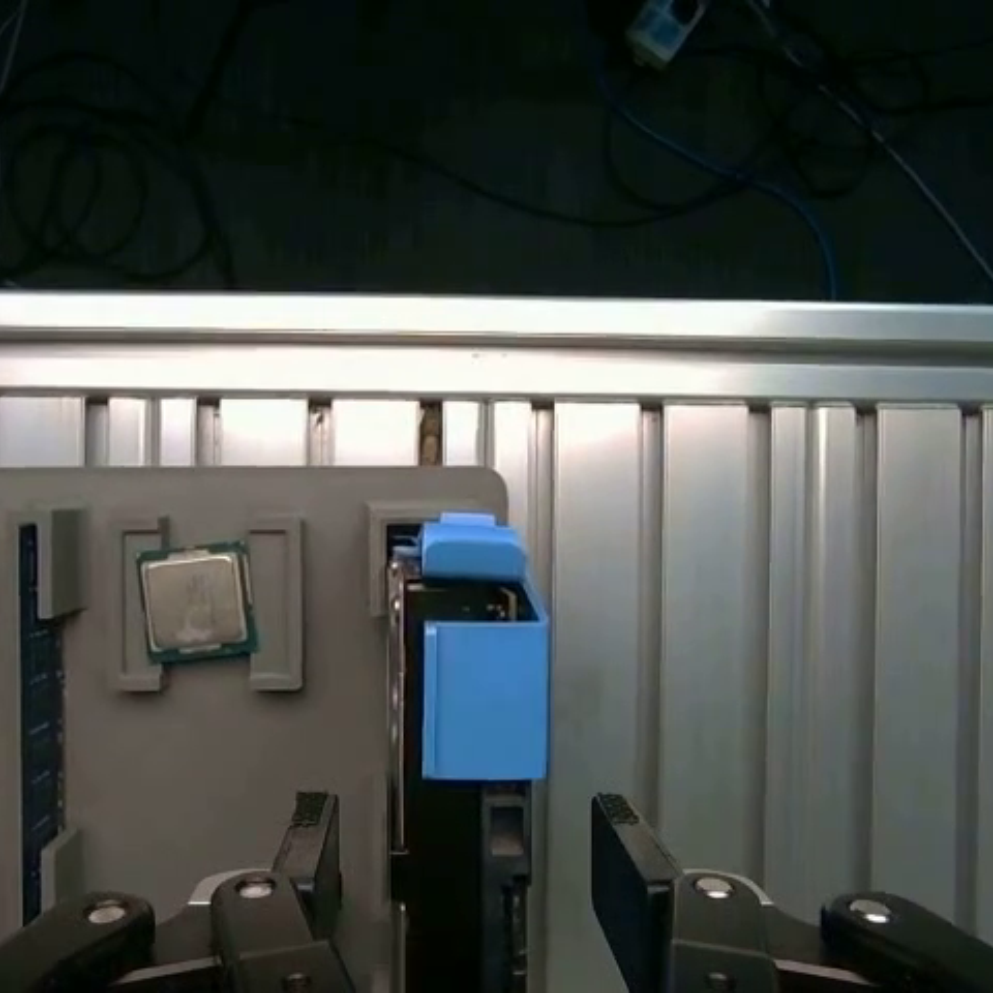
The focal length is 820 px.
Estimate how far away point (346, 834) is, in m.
0.29
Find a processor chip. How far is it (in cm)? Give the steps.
Pixel: (195, 588)
Opposite edges: (191, 549), (203, 656)
Apparent size = √((203 - 191)² + (656 - 549)²) = 108 px
Actual size ≈ 3.6 cm
Depth = focal length · actual size / apparent size = 820 · 3.6 / 108 = 27.3 cm
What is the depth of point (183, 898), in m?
0.29
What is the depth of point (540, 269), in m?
1.12
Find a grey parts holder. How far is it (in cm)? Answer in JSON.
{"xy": [189, 760], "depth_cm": 28.6}
